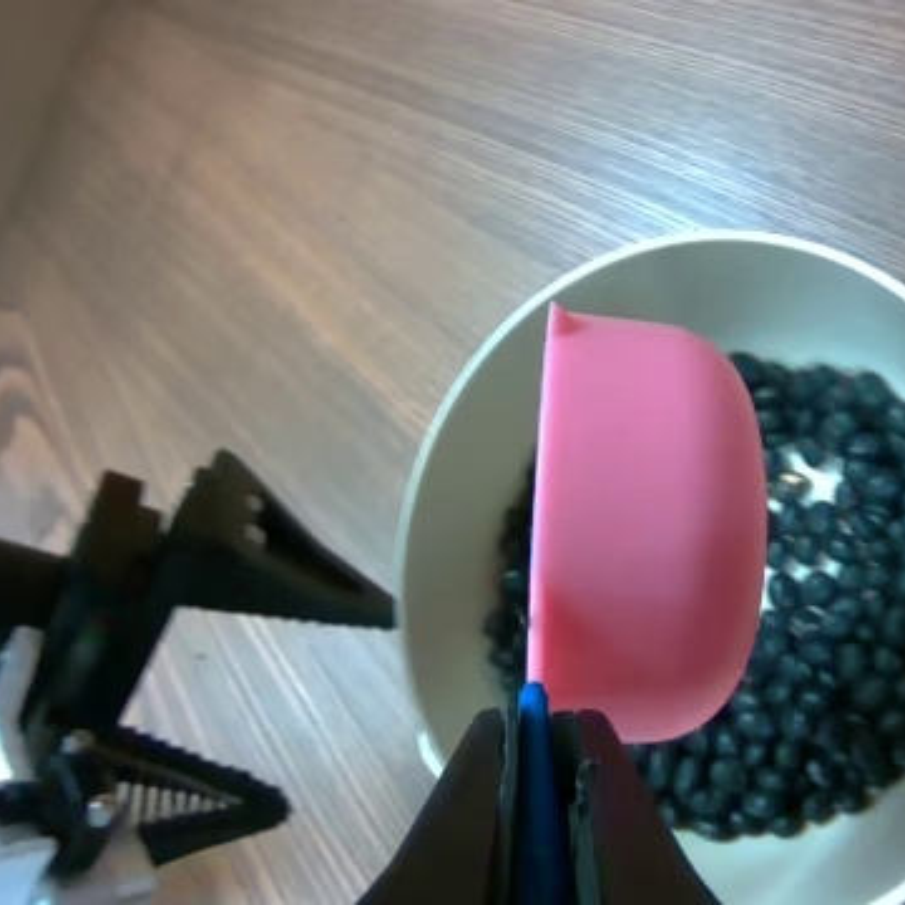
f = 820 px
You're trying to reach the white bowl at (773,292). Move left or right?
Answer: Right, I think.
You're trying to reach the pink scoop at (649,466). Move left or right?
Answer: Right, I think.
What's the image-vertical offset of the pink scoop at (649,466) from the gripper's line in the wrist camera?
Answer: 0.7 in up in the tool frame.
